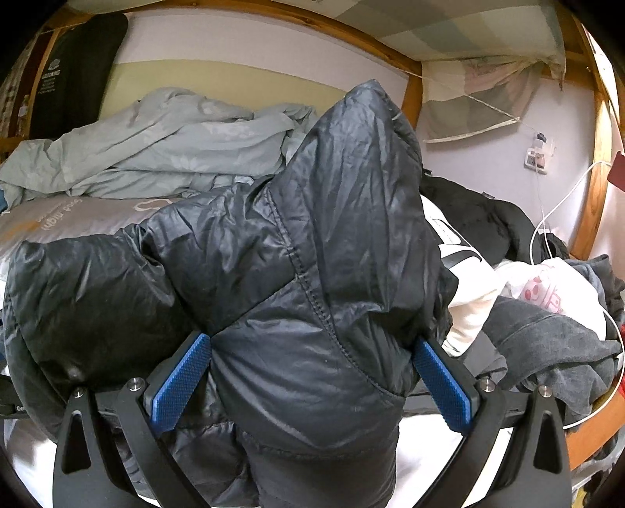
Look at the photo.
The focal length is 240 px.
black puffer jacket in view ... 1.
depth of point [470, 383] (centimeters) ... 7
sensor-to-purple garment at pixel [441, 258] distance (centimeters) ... Not visible.
